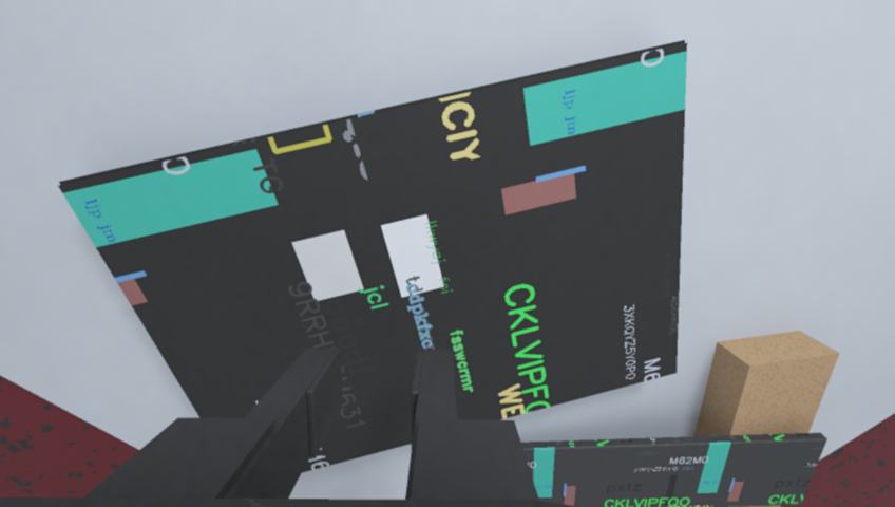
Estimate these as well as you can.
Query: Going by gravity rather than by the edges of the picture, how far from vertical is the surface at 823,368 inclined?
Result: Approx. 90°
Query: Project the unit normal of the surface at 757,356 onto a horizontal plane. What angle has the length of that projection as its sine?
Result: Approx. 90°
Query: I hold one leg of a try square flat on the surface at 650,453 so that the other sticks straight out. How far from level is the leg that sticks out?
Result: Approx. 82°
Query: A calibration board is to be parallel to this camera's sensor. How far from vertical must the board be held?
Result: Approx. 67°
